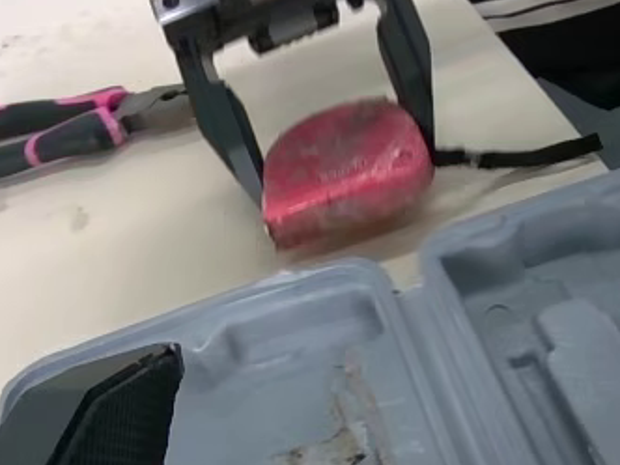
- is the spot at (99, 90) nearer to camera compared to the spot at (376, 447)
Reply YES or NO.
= NO
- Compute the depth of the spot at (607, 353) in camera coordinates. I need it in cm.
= 17.5
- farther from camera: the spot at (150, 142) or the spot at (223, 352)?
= spot at (150, 142)
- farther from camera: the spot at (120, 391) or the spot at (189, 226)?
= spot at (189, 226)
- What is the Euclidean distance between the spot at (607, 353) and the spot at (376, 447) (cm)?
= 6.3
